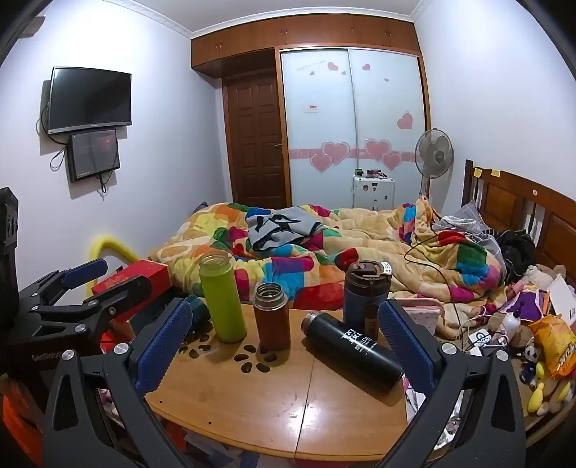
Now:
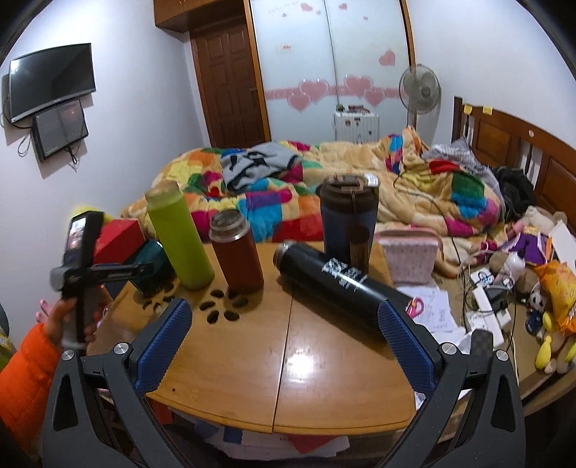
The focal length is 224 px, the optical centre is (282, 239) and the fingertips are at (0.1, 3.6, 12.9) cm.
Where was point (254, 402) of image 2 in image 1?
[280, 435]
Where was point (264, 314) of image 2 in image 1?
[291, 368]
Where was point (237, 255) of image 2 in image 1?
[273, 321]
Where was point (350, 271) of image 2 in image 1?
[364, 339]
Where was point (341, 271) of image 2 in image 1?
[357, 339]
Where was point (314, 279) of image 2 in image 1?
[334, 344]
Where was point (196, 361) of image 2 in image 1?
[231, 400]
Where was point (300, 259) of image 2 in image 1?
[324, 327]
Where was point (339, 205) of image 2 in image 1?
[359, 288]
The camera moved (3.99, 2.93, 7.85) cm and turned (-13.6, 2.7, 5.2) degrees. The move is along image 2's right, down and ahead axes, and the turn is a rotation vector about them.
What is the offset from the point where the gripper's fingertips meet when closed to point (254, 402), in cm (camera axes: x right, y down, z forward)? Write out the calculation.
In image 1: (280, 435)
Lens distortion: too large to triangulate
Depth ~ 20.1 cm
Right of the camera ~ -3.2 cm
Down from the camera ~ 18.5 cm
Offset = (right, down, depth) - fingertips = (-3.2, 18.5, 20.1) - (0.1, 3.6, 12.9) = (-3.3, 14.9, 7.2) cm
Between the fingers? no
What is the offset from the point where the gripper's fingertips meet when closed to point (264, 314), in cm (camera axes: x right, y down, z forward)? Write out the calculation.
In image 1: (291, 368)
Lens distortion: too large to triangulate
Depth ~ 30.7 cm
Right of the camera ~ -2.6 cm
Down from the camera ~ 10.8 cm
Offset = (right, down, depth) - fingertips = (-2.6, 10.8, 30.7) - (0.1, 3.6, 12.9) = (-2.7, 7.2, 17.8) cm
Between the fingers? no
